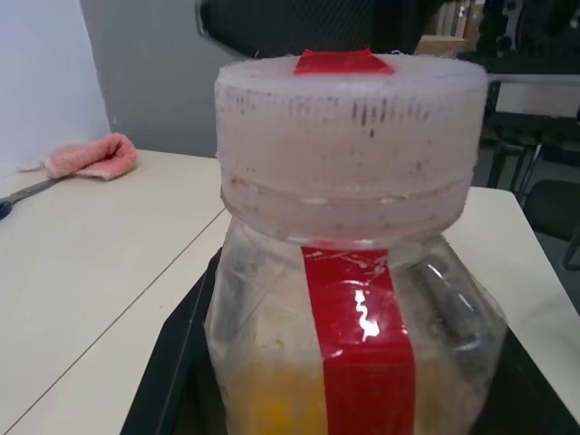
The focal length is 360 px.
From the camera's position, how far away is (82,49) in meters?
0.65

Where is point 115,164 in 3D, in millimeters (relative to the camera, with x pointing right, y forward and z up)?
(-276, 563, 86)

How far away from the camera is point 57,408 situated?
23.0cm

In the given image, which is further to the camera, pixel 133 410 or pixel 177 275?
pixel 177 275

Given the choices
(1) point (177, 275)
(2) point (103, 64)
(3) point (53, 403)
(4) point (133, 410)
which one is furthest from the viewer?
(2) point (103, 64)

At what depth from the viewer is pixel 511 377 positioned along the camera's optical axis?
2.45 inches

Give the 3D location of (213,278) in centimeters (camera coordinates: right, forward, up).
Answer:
(-1.6, 7.3, -1.2)

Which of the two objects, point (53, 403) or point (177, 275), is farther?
point (177, 275)

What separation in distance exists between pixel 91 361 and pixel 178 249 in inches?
5.80

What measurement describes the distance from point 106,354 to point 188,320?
0.24 meters

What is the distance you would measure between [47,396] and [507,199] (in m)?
0.54

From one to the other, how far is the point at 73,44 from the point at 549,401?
0.79m

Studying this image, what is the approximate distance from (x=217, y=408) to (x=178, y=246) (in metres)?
0.34

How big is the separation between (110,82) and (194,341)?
2.517ft

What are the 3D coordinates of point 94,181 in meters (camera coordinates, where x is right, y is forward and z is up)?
(-0.302, 0.549, 0.057)

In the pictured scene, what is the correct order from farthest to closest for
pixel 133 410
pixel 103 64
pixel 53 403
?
pixel 103 64, pixel 53 403, pixel 133 410

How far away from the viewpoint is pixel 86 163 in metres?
0.56

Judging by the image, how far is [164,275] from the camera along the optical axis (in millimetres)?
346

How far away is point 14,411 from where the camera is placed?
0.749 ft

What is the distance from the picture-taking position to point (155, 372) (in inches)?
2.34

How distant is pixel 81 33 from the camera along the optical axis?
2.101 ft

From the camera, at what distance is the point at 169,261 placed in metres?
0.37
